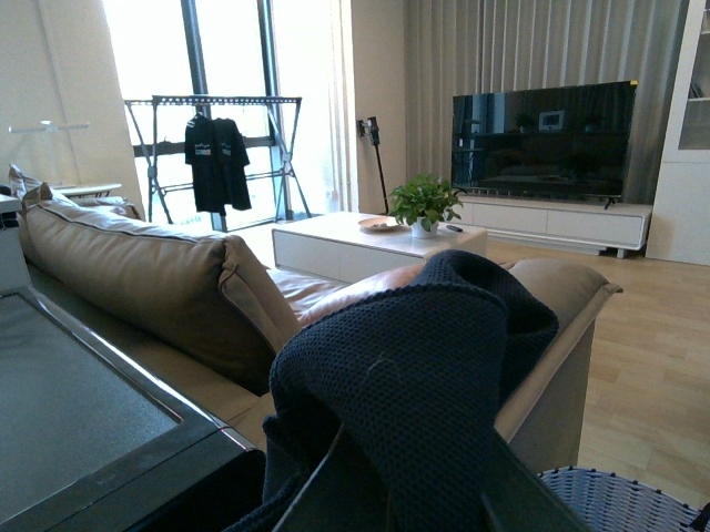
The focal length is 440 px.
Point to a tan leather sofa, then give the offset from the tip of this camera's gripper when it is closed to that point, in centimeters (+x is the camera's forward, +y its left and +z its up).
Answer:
(168, 287), offset (53.2, 27.8, -0.3)

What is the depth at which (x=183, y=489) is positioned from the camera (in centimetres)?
22.6

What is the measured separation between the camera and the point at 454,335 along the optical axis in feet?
0.220

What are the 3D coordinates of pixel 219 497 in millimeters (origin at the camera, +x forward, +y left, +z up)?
(240, 74, -123)

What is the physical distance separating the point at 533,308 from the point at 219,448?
219 mm

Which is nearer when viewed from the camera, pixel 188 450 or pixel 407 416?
pixel 407 416

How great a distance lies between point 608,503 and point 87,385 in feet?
2.765

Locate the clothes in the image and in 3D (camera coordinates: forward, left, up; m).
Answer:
(411, 366), at (0.064, -0.008, -0.014)

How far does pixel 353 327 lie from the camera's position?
0.070 metres

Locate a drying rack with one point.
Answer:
[227,101]

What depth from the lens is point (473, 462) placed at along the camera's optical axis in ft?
0.202

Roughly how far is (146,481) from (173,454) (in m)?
0.021

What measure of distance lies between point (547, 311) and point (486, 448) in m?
0.044

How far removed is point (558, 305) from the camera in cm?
82.3

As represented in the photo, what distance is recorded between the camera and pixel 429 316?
0.222 ft

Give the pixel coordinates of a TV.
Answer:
(544, 123)

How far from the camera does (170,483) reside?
23.0cm

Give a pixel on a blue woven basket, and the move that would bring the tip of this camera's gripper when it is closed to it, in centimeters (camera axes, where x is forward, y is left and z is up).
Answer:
(621, 505), offset (65.2, -44.9, -38.3)

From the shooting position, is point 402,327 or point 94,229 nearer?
point 402,327

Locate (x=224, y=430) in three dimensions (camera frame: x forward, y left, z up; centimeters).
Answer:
(27.1, 8.0, -9.7)

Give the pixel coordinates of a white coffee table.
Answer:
(366, 243)

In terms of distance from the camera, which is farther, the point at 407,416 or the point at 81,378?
the point at 81,378

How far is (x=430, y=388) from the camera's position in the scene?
6.3 cm
